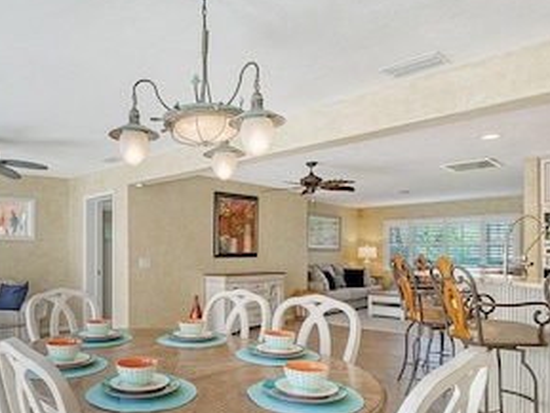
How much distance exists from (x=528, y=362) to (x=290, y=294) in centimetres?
484

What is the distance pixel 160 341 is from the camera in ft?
6.99

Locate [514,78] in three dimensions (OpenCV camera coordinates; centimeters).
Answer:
(123, -66, 275)

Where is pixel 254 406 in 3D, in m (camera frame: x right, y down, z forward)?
(-0.07, 0.62, 1.31)

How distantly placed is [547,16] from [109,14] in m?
2.03

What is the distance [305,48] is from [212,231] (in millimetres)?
4222

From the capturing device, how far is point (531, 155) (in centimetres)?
565

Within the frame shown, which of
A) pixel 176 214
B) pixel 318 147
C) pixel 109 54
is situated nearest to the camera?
pixel 109 54

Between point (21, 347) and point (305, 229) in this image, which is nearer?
point (21, 347)

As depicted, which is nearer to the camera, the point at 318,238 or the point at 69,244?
the point at 69,244

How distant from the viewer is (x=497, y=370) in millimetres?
3326

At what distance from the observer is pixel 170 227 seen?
5729 mm

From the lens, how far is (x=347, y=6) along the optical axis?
7.19 feet

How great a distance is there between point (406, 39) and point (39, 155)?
399 cm

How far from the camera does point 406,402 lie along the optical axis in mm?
928

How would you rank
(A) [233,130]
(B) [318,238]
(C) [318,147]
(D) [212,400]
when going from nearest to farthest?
(D) [212,400]
(A) [233,130]
(C) [318,147]
(B) [318,238]

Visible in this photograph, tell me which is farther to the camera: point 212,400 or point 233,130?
point 233,130

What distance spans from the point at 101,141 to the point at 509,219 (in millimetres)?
8344

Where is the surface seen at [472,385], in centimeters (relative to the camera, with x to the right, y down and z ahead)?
(47, 45, 115)

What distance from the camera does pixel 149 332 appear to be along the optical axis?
2425 mm

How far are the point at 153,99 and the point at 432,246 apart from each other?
8659 mm

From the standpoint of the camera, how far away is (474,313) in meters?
2.86

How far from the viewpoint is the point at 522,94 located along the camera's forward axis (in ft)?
8.92
